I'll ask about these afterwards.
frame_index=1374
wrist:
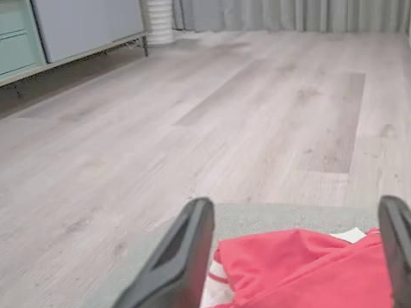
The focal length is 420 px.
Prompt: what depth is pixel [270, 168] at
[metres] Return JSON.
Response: {"estimate_m": 1.30}

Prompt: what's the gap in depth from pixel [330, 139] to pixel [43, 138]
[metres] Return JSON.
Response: {"estimate_m": 0.27}

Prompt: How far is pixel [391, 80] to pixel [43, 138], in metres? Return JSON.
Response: {"estimate_m": 1.59}

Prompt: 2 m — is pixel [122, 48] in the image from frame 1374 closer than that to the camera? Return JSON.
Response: {"estimate": false}

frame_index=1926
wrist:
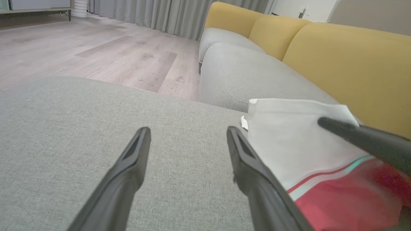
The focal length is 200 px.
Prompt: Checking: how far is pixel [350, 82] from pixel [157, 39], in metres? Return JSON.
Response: {"estimate_m": 2.36}

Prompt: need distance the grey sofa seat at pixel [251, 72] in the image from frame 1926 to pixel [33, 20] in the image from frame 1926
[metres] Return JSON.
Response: {"estimate_m": 2.46}

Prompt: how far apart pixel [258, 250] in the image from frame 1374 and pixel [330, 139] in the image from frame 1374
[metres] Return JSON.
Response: {"estimate_m": 1.25}

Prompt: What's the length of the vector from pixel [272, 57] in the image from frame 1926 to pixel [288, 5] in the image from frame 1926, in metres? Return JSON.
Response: {"estimate_m": 1.46}

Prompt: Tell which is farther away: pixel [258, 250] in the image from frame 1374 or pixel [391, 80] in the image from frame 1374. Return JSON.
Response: {"estimate": "pixel [391, 80] in the image from frame 1374"}

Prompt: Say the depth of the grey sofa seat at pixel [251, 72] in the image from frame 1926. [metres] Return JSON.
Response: {"estimate_m": 0.84}

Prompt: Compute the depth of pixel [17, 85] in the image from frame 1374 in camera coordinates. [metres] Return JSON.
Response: {"estimate_m": 2.30}

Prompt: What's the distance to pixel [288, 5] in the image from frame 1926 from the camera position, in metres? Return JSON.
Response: {"estimate_m": 2.45}

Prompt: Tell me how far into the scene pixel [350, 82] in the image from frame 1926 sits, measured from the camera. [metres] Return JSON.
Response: {"estimate_m": 0.92}

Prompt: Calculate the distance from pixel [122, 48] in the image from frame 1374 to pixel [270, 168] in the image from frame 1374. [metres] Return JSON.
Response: {"estimate_m": 2.21}

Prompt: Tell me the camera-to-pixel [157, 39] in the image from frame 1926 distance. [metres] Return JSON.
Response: {"estimate_m": 2.65}

